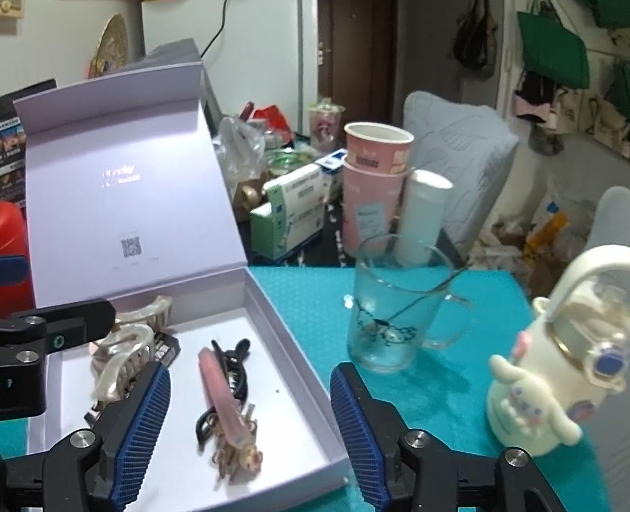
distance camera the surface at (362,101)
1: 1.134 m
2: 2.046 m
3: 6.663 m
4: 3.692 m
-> 4: 3.692 m
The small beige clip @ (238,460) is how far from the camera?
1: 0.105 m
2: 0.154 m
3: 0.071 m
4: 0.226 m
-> 4: 0.226 m
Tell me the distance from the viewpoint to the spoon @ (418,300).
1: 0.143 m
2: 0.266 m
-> 2: 0.266 m
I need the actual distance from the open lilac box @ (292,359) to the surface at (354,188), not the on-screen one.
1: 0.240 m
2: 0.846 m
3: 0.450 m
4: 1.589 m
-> 1: 0.240 m
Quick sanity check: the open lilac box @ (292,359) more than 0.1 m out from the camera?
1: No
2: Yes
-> 2: Yes
